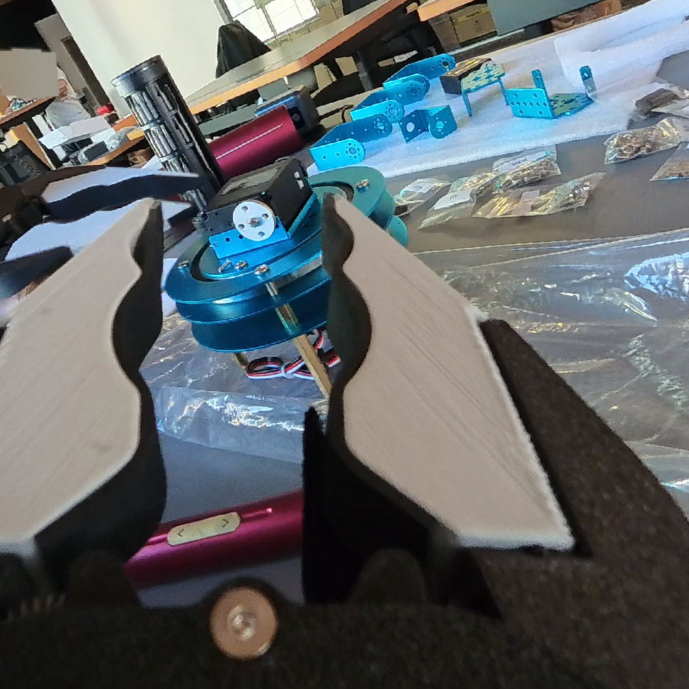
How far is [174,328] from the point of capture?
404mm

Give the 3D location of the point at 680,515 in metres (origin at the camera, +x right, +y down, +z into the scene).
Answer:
(0.037, 0.018, 0.076)

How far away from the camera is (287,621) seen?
0.183ft

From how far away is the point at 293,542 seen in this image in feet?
0.684

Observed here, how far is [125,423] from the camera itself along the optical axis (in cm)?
7.4

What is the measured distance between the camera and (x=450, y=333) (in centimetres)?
9.5

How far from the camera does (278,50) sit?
2.245 metres

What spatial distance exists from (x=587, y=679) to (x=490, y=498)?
0.020 metres

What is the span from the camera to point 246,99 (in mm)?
2075

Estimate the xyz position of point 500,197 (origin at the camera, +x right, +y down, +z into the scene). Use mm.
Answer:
(95, -96, 370)

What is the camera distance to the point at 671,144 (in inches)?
13.17

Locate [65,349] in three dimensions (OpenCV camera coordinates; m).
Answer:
(-0.043, 0.001, 0.082)

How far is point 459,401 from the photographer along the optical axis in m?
0.084
